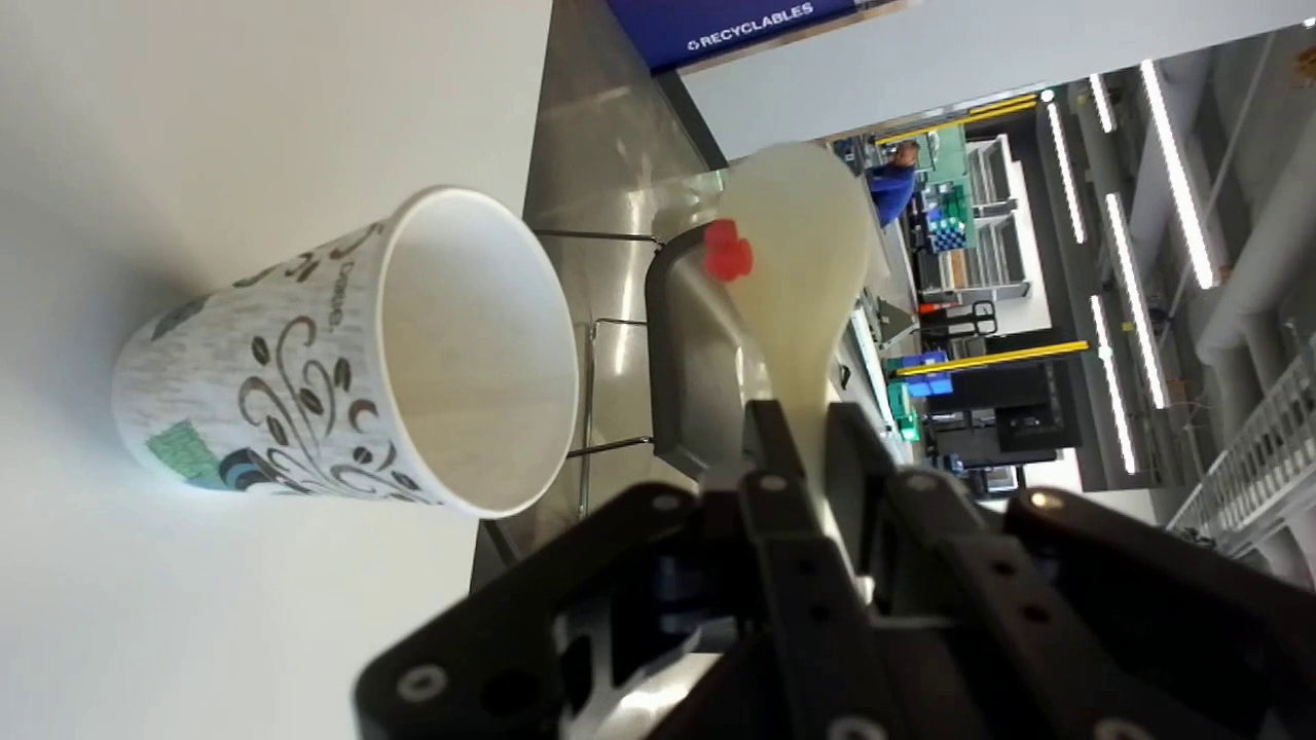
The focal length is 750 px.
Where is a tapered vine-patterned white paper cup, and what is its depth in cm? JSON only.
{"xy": [330, 364], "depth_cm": 17.4}
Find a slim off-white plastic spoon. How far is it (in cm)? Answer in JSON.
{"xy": [807, 230], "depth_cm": 18.2}
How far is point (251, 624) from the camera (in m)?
0.25
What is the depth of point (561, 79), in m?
2.04
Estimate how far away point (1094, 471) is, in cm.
516.1
